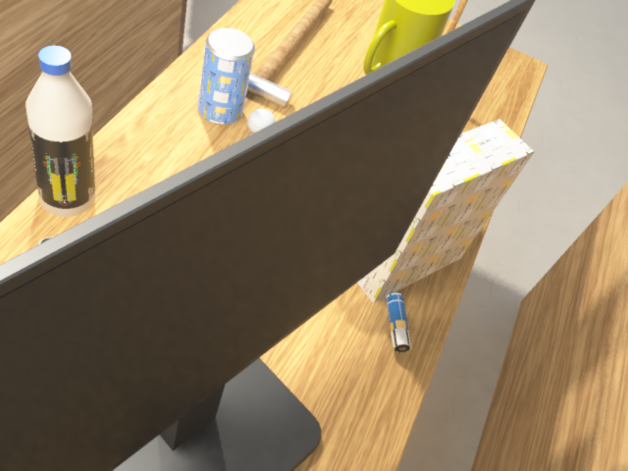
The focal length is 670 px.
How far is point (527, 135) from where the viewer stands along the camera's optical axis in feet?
6.936

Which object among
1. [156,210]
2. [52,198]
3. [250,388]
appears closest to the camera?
[156,210]

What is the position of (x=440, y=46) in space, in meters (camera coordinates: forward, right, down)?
(0.409, 0.077, -0.115)

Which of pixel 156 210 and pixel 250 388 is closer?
pixel 156 210

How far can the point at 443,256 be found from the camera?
0.843 m

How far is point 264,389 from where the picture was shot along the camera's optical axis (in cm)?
70.8

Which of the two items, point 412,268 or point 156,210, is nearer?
point 156,210

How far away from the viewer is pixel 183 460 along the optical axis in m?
0.642

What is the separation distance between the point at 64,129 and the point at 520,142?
0.493m

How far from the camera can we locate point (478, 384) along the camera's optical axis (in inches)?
59.71

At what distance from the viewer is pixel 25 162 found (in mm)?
1201

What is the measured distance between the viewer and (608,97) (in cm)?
234.9

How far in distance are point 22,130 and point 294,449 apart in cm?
79.0

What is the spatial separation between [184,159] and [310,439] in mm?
413

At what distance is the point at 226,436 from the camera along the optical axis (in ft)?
2.188

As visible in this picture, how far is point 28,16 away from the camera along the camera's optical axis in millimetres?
1018

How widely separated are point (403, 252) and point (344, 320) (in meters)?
0.117

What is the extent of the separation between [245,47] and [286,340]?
1.275 feet

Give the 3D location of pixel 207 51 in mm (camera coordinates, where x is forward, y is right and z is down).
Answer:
(866, -139, -241)

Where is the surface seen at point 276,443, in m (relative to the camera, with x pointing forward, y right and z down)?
(0.675, -0.038, 0.211)

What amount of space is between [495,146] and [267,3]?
59.7 cm

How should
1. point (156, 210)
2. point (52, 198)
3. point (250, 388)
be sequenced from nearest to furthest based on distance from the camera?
point (156, 210)
point (250, 388)
point (52, 198)
